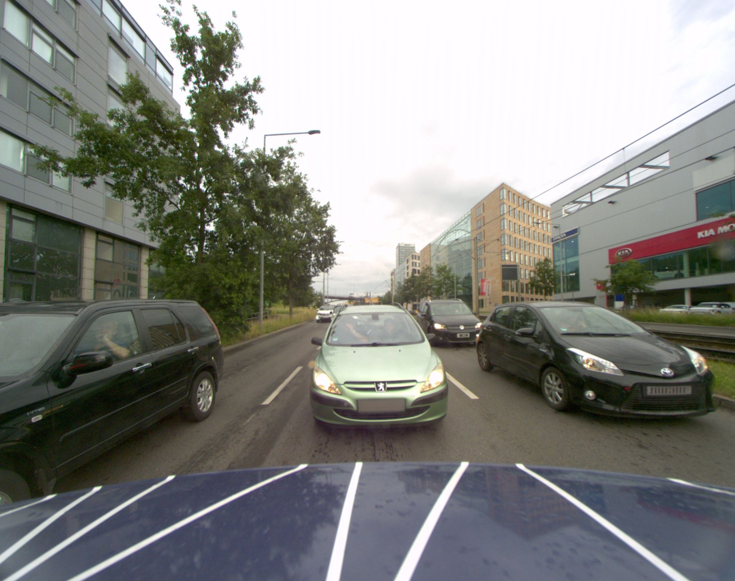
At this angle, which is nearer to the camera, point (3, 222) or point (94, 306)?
point (3, 222)

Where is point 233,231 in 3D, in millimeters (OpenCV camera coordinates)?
(-4803, -2075, 11189)

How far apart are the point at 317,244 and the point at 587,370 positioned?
981 inches

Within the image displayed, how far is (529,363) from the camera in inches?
191

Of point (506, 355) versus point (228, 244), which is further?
point (228, 244)

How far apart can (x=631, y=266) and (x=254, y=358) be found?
3394 centimetres

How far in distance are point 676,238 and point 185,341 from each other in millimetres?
47432

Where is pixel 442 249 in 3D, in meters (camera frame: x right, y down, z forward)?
(7.57, -4.03, 31.90)

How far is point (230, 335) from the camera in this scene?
11444 mm

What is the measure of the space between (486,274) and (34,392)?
83.3m

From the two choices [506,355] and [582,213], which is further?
[582,213]

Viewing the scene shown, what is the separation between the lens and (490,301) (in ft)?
214

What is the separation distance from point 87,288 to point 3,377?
22.2 metres

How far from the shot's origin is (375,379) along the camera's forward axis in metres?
3.58

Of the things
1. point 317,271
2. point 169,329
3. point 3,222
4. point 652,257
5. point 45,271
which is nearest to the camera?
point 169,329

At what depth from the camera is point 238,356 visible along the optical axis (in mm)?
10312

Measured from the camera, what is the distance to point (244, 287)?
42.1 ft

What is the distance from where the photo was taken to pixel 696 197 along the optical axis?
109 ft

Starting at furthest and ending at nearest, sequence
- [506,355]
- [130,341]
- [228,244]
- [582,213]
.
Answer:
[582,213]
[228,244]
[506,355]
[130,341]

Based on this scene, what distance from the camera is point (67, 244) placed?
18795 millimetres

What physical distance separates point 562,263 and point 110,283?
4450cm

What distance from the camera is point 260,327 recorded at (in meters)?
16.9

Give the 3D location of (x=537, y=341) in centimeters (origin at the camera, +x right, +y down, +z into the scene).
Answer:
(259, 78, 480)
